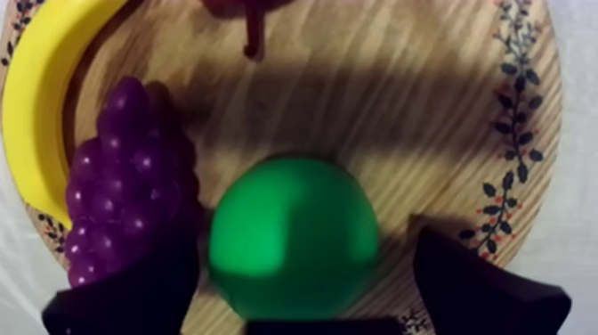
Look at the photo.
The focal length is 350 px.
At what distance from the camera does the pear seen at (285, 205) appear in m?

0.110 meters

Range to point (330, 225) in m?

0.111 meters

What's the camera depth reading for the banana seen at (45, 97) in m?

0.136 meters

